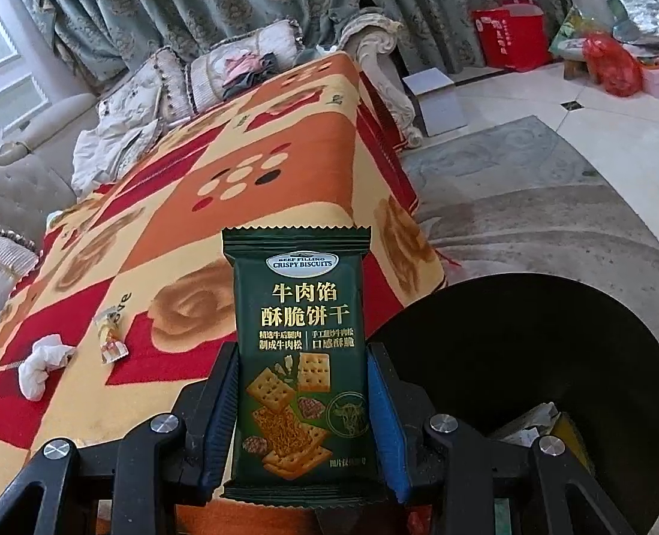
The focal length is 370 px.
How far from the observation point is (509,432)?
26.7 cm

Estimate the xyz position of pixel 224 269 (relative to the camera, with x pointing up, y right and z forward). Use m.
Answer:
(-0.002, -0.097, 0.333)

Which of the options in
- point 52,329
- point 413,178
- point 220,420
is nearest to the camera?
point 220,420

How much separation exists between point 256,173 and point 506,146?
3.398 ft

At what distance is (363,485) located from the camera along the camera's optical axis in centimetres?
10.2

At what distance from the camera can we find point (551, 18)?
1494 mm

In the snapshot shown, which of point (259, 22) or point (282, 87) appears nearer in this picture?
point (282, 87)

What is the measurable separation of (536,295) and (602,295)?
0.046m

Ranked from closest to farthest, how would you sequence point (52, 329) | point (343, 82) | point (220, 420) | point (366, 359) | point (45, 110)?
point (220, 420)
point (366, 359)
point (52, 329)
point (343, 82)
point (45, 110)

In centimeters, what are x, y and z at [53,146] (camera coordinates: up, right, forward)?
(67.5, -151.8, 155.0)

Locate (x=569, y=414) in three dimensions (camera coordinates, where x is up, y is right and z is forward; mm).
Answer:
(-124, 206, 248)

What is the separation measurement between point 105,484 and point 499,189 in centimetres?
113.8

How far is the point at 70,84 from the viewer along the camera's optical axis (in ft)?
6.016

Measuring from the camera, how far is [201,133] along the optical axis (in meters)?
0.854

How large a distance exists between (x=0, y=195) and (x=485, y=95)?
2.278 m

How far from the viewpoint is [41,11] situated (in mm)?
1424

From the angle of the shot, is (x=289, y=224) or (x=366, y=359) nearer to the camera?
(x=366, y=359)

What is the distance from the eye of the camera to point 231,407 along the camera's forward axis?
10.0 cm

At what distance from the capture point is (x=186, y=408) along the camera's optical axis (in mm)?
84

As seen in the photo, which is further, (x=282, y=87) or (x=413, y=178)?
(x=413, y=178)

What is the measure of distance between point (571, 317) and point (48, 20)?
2.894 metres

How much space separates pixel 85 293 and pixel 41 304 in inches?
7.52

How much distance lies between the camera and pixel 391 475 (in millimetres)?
77
